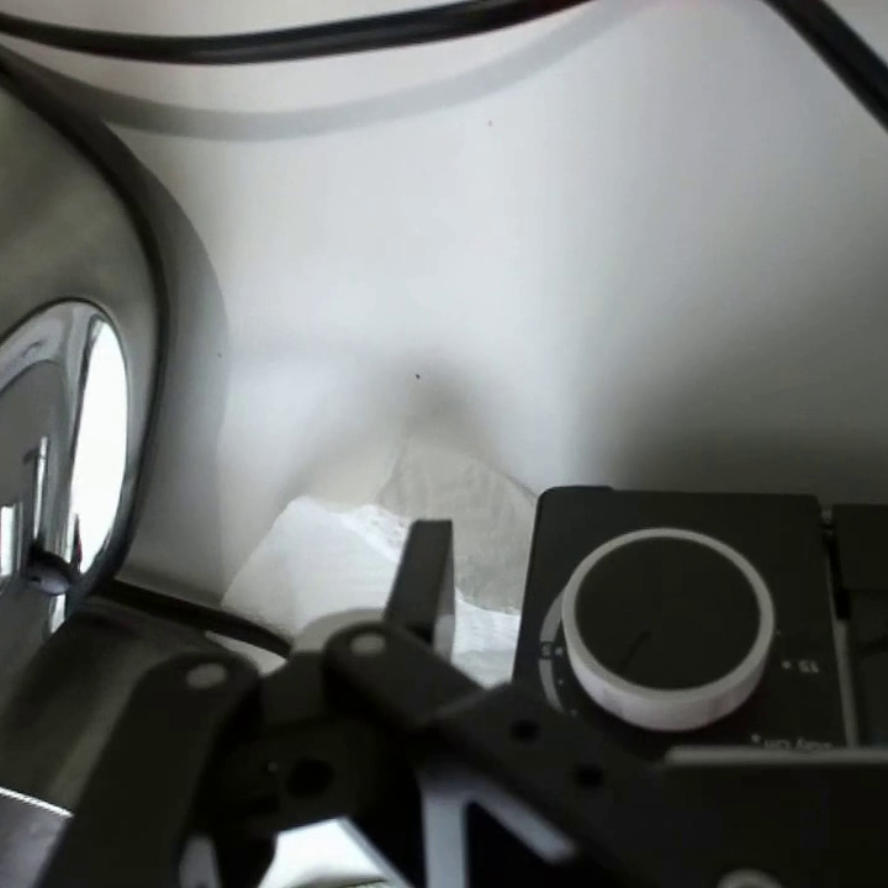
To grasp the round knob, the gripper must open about 4.2 centimetres.
